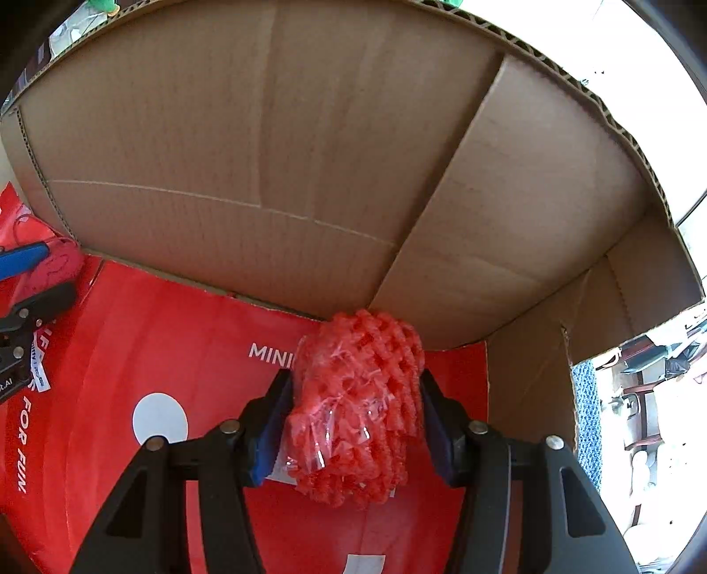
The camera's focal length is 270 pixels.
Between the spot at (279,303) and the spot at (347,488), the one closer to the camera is the spot at (347,488).
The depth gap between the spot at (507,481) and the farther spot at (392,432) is 1.6 in.
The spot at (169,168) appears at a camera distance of 2.6 in.
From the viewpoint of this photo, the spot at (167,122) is 2.0 in away.
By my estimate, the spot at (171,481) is 2.0 in from the camera.
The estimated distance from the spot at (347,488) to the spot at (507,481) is 2.3 in.
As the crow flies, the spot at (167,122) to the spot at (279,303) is 3.9 in.
